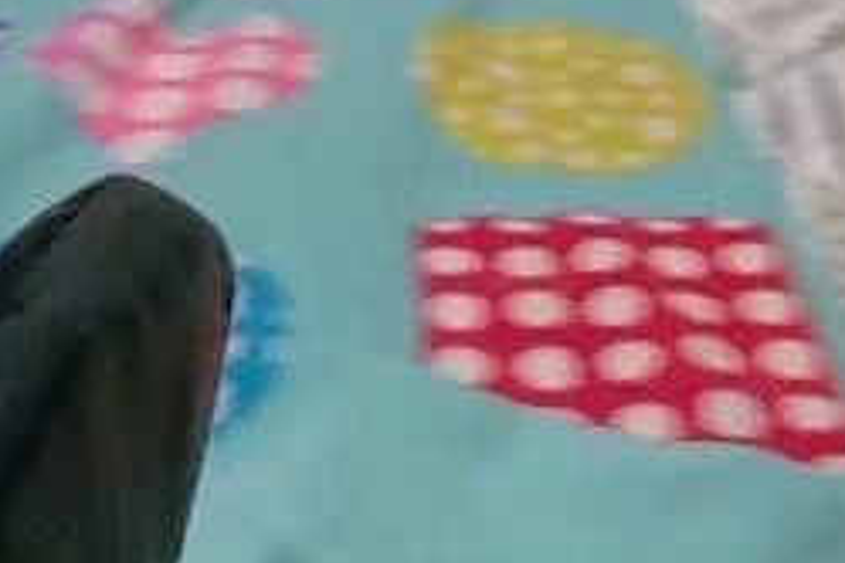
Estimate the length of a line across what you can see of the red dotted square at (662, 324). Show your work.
Real span ≈ 14.5 cm
Edge pixels: (418, 287), (830, 350)
Apparent span = √((830 − 418)² + (350 − 287)²) = 417 px
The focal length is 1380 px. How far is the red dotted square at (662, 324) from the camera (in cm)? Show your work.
Distance = focal length × real span / apparent span = 1380 × 14.5 / 417 = 48.0 cm
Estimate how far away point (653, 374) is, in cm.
45.2
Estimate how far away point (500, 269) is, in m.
0.495
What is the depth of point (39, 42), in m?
0.609
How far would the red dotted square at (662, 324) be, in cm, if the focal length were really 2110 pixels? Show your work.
Distance = focal length × real span / apparent span = 2110 × 14.5 / 417 = 73.4 cm
